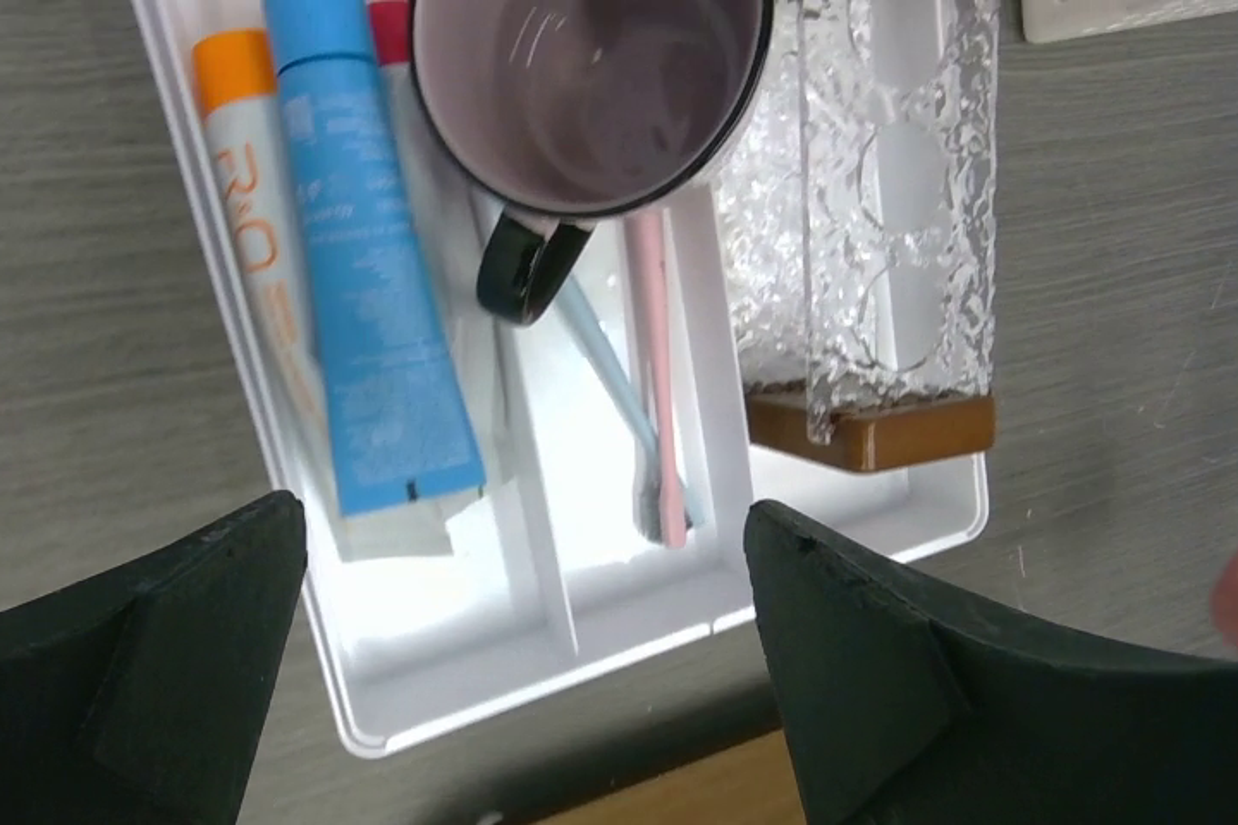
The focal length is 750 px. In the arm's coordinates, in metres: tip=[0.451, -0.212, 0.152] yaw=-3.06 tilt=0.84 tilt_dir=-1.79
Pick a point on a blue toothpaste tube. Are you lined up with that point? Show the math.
Blue toothpaste tube: at (399, 433)
Going straight down, the gripper lands at: (441, 454)
Error right in the picture ≈ -0.013 m
Error up in the picture ≈ 0.006 m
Picture right, in the arm's axes = (cos(yaw), sin(yaw)) = (cos(-3.06), sin(-3.06)) = (-0.997, -0.082)
Picture up, in the arm's axes = (-sin(yaw), cos(yaw)) = (0.082, -0.997)
Move = error right * picture right + error up * picture up = -0.013 * (-0.997, -0.082) + 0.006 * (0.082, -0.997) = (0.013, -0.005) m
New position = tip + move = (0.451, -0.212) + (0.013, -0.005) = (0.464, -0.217) m
Length of the move = sqrt(0.013^2 + (-0.005)^2) = 0.014 m
Lined up (within 0.02 m)? 0.014 < 0.02, so yes
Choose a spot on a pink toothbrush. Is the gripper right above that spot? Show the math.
Pink toothbrush: at (643, 244)
Going straight down, the gripper lands at: (441, 454)
Error right in the picture ≈ 0.082 m
Error up in the picture ≈ 0.072 m
Picture right, in the arm's axes = (cos(yaw), sin(yaw)) = (cos(-3.06), sin(-3.06)) = (-0.997, -0.082)
Picture up, in the arm's axes = (-sin(yaw), cos(yaw)) = (0.082, -0.997)
Move = error right * picture right + error up * picture up = 0.082 * (-0.997, -0.082) + 0.072 * (0.082, -0.997) = (-0.076, -0.079) m
New position = tip + move = (0.451, -0.212) + (-0.076, -0.079) = (0.375, -0.291) m
Length of the move = sqrt((-0.076)^2 + (-0.079)^2) = 0.110 m
Lined up (within 0.02 m)? 0.110 >= 0.02, so no
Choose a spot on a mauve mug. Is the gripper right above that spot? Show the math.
Mauve mug: at (582, 93)
Going straight down, the gripper lands at: (441, 454)
Error right in the picture ≈ 0.056 m
Error up in the picture ≈ 0.122 m
Picture right, in the arm's axes = (cos(yaw), sin(yaw)) = (cos(-3.06), sin(-3.06)) = (-0.997, -0.082)
Picture up, in the arm's axes = (-sin(yaw), cos(yaw)) = (0.082, -0.997)
Move = error right * picture right + error up * picture up = 0.056 * (-0.997, -0.082) + 0.122 * (0.082, -0.997) = (-0.046, -0.126) m
New position = tip + move = (0.451, -0.212) + (-0.046, -0.126) = (0.405, -0.338) m
Length of the move = sqrt((-0.046)^2 + (-0.126)^2) = 0.134 m
Lined up (within 0.02 m)? 0.134 >= 0.02, so no
